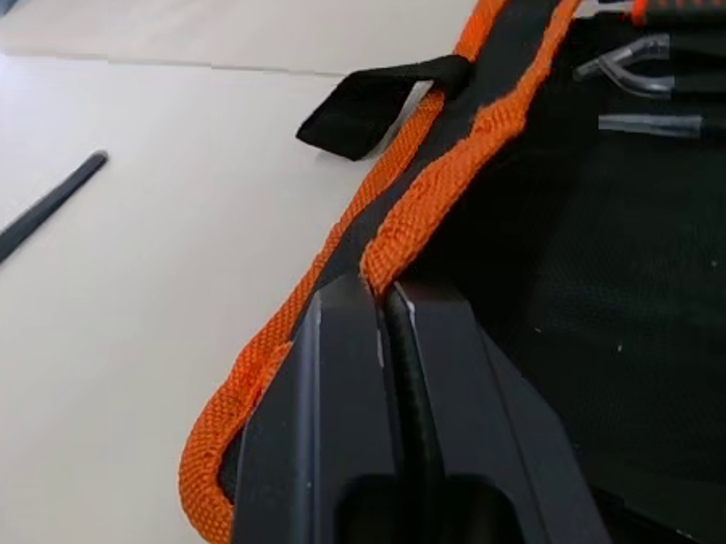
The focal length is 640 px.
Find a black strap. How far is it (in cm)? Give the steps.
Pixel: (352, 120)
Edge pixels: (313, 144), (443, 56)
Apparent size = √((443 − 313)² + (144 − 56)²) = 157 px
Real size ≈ 4.8 cm
Depth = focal length × real size / apparent size = 640 × 4.8 / 157 = 19.6 cm
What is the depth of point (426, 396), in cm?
6.6
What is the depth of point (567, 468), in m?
0.061
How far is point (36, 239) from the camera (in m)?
0.235
